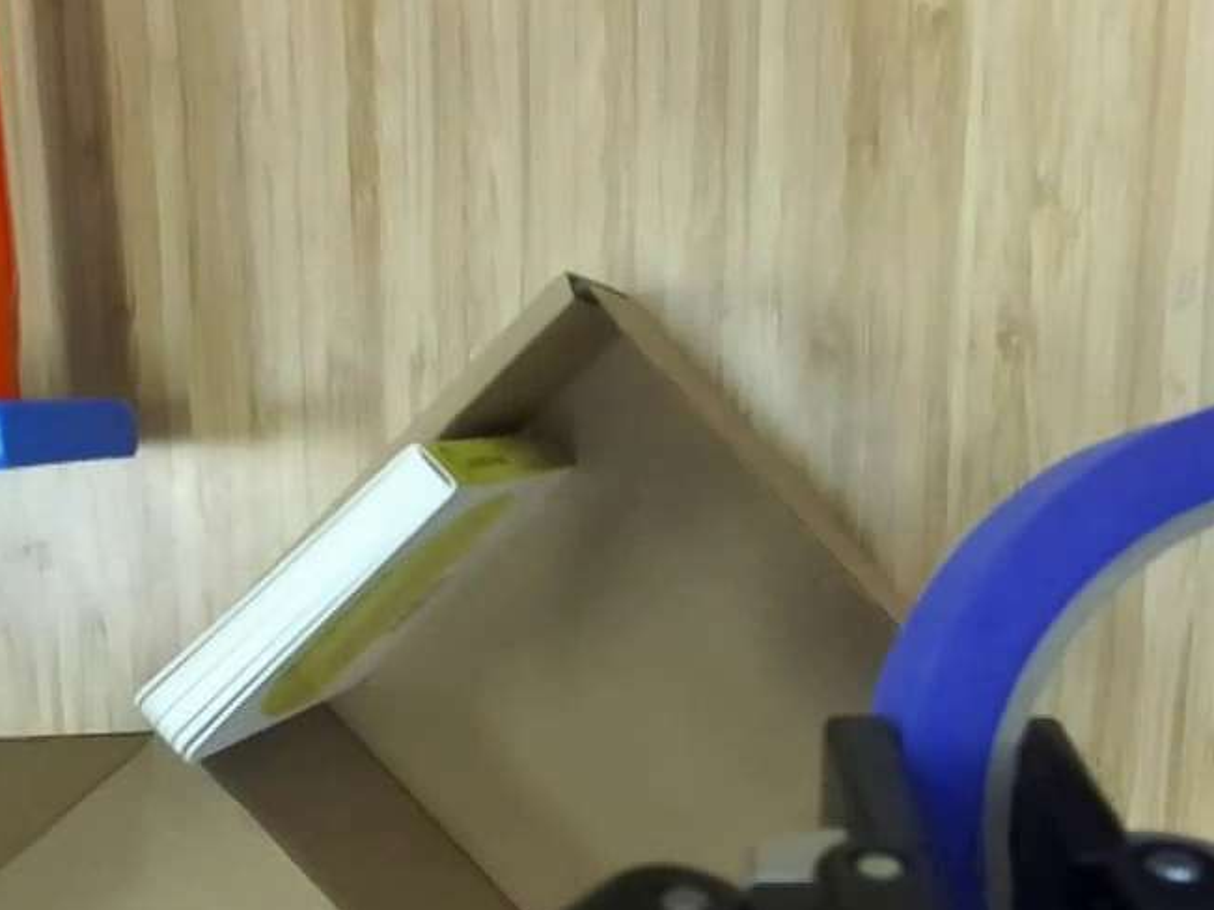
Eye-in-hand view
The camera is 37.0 cm above the table.
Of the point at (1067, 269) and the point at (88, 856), the point at (88, 856) is higher.
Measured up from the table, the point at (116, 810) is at 8.2 cm.
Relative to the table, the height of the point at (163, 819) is 8.1 cm.
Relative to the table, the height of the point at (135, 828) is 8.2 cm.
